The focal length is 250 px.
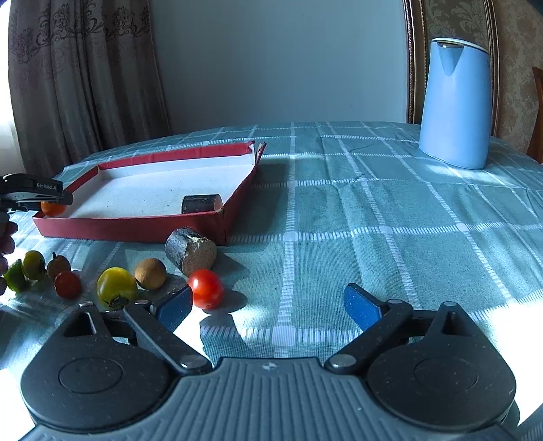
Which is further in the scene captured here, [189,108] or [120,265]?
[189,108]

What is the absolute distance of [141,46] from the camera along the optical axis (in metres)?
0.964

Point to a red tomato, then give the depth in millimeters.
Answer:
(205, 288), 154 millimeters

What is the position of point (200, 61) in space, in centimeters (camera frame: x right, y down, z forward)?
(-33.5, -81.4, 103.5)

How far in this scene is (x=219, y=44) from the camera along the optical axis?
0.961m

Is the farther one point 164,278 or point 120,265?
point 120,265

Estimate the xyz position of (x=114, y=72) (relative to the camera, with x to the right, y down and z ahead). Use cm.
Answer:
(-73.8, -73.8, 89.0)

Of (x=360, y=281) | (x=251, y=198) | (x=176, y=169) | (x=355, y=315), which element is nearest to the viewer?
(x=355, y=315)

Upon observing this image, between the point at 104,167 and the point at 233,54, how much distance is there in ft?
2.992

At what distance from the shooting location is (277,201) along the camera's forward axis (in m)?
0.280

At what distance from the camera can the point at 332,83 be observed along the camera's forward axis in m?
0.932

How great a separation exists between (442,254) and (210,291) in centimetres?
18.8

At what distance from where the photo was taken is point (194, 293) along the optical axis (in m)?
0.153

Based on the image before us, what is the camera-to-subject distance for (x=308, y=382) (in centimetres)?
4.9

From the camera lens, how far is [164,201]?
306mm

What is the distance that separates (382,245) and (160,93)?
138.4 centimetres

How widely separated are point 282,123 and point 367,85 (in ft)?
1.835

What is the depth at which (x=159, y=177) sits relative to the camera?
14.52 inches
